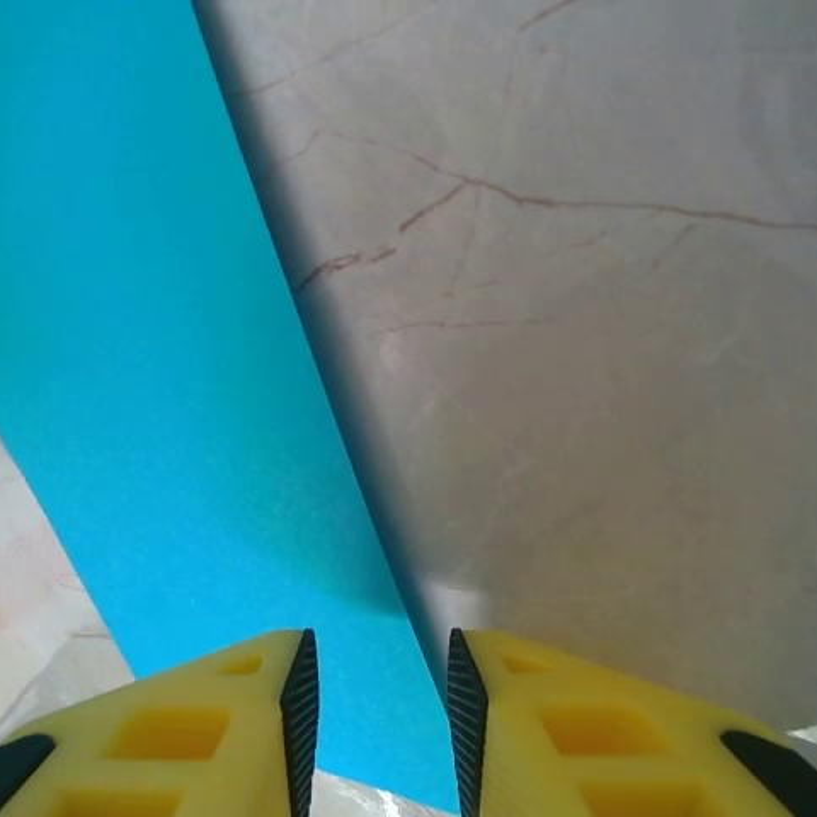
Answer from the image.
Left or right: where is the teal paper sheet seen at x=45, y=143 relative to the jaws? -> My answer: left.
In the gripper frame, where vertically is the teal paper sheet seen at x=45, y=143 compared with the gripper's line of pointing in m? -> Estimate: 0.064 meters up.
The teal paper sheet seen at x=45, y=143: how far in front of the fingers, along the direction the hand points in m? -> 0.043 meters along the approach axis.
